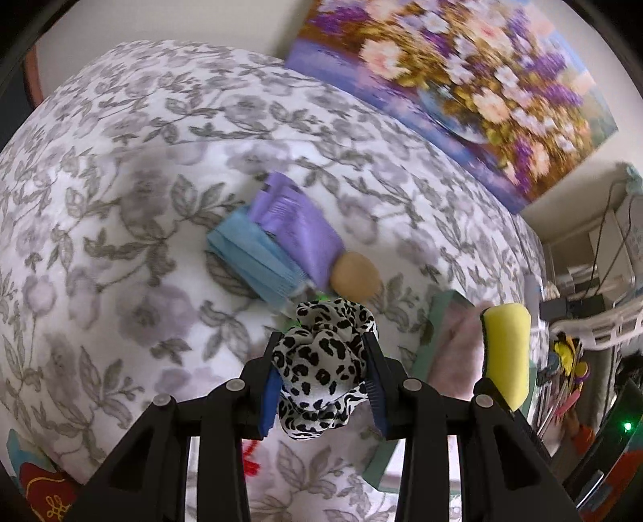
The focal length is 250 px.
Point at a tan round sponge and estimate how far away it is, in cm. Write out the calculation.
Pixel: (356, 277)
Edge pixels: (332, 266), (381, 290)
Span in the image = sqrt((381 - 332)**2 + (290 - 266)**2) = 55 px
Actual span ~ 5.4 cm
Depth = focal length * actual span / span in the image = 250 * 5.4 / 55 = 24.5 cm
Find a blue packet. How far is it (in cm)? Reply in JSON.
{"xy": [253, 257], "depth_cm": 19.4}
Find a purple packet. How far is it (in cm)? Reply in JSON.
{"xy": [297, 229], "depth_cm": 19.8}
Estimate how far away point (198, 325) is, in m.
0.19
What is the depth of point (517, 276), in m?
0.38
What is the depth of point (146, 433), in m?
0.05
